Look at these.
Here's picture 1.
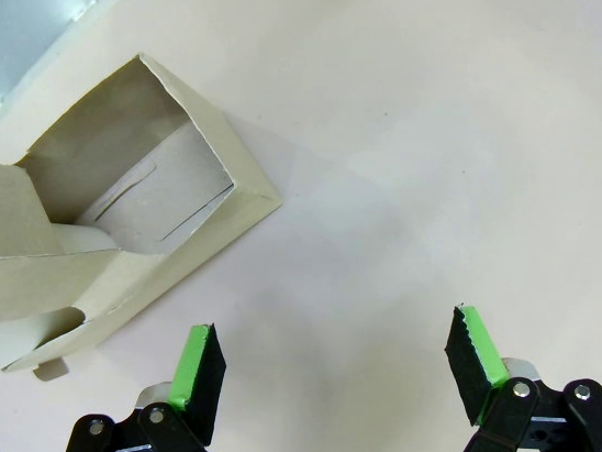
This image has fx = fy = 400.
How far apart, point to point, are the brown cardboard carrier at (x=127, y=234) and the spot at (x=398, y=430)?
~22.5 centimetres
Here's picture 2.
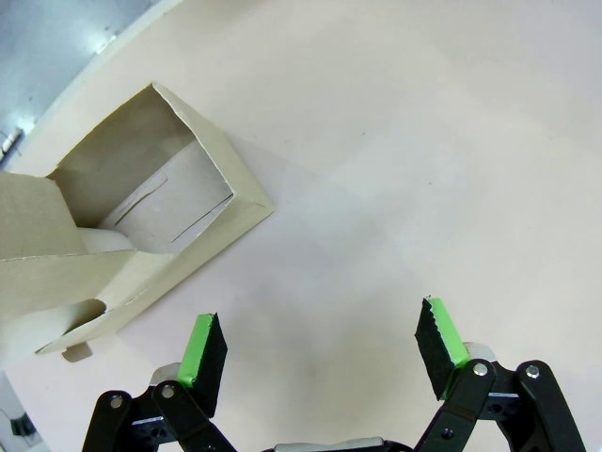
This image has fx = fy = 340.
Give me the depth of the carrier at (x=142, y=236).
It's roughly 26.0 centimetres from the lens.
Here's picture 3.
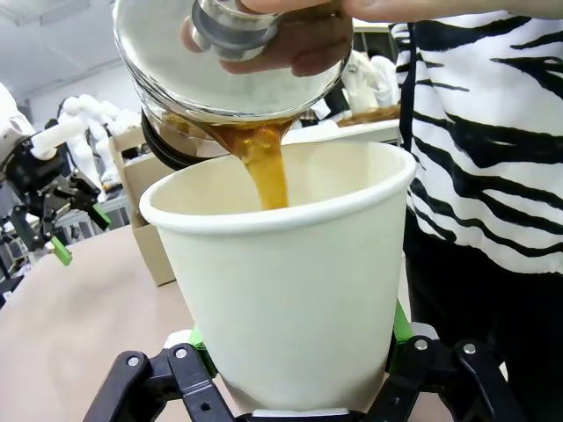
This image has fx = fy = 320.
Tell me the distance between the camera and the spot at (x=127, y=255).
Its depth is about 57.8 centimetres.
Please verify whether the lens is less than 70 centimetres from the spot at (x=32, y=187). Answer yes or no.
Yes.
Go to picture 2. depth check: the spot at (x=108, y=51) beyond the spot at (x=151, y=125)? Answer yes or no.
Yes.
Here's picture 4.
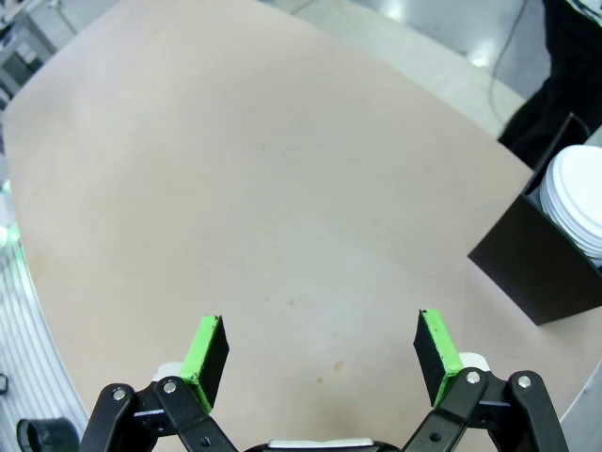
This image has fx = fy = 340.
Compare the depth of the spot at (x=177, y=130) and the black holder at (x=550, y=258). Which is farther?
The farther one is the spot at (x=177, y=130).
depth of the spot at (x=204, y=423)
I'd estimate 7.5 centimetres.
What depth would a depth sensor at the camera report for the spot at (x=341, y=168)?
Somewhere near 38.2 centimetres.
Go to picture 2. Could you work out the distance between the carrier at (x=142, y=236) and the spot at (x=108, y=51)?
roughly 155.3 centimetres
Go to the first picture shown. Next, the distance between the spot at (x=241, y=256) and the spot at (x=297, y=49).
approx 14.3 centimetres
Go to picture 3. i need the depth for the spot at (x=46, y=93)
The camera is 468.4 centimetres from the spot at (x=46, y=93).
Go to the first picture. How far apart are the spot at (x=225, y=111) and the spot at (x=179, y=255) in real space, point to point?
11.1 centimetres or so.
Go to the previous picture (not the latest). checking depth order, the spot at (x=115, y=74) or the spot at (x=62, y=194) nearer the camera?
I'd say the spot at (x=62, y=194).
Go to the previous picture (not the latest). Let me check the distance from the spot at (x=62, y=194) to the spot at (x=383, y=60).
459.8 centimetres or so.
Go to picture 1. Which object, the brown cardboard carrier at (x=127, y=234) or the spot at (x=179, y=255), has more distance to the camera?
Farther: the brown cardboard carrier at (x=127, y=234)
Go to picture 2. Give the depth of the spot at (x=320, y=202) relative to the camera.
Somewhere near 24.3 centimetres.
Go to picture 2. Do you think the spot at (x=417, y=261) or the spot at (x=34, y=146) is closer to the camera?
The spot at (x=417, y=261) sits closer.
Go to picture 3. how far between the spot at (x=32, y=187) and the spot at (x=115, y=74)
I get 622.1 centimetres.
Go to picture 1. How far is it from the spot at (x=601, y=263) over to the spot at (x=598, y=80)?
That's roughly 13.1 centimetres.
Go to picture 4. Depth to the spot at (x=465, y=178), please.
I'd say 35.3 centimetres.
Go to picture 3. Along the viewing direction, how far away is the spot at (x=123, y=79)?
522.9 centimetres or so.
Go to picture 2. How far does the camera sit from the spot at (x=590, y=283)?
Maybe 20.8 centimetres.
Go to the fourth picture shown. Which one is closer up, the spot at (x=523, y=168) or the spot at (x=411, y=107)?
It's the spot at (x=523, y=168).
